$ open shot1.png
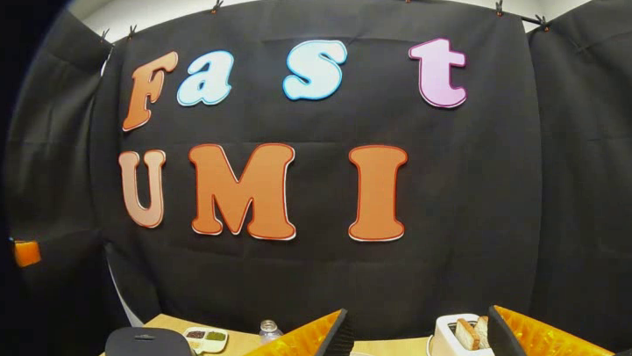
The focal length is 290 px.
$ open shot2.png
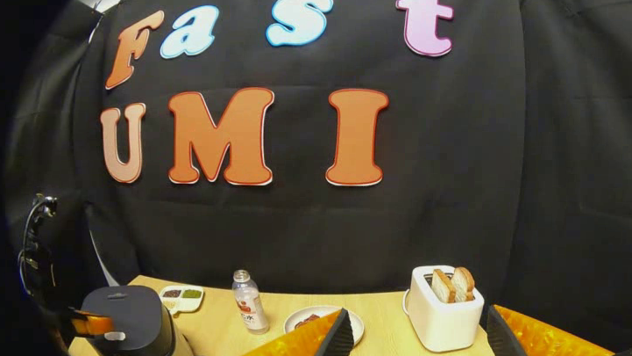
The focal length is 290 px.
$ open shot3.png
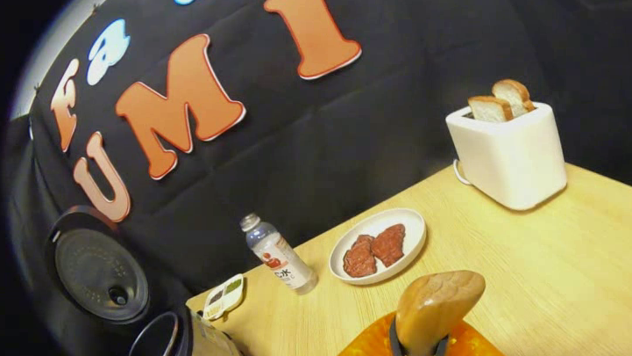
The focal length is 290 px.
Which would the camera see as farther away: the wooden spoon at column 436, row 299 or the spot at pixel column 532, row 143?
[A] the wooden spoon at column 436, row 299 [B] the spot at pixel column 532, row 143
B

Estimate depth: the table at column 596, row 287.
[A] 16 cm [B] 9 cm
A

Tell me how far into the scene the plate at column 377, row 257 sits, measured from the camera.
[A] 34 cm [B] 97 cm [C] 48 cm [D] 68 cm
C

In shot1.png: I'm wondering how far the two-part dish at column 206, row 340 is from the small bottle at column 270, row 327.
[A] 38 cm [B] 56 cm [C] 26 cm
A

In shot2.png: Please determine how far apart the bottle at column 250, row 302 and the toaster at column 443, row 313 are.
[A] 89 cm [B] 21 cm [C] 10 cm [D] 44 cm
D

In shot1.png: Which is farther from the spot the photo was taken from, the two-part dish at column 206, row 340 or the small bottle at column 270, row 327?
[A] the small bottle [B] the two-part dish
B

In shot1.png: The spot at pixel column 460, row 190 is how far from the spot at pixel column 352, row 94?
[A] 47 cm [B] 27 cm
A

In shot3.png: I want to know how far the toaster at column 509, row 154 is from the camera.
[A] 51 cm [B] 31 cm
B

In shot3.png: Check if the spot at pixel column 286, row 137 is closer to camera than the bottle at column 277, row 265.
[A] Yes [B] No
B

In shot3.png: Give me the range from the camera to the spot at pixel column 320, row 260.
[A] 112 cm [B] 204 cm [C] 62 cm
C

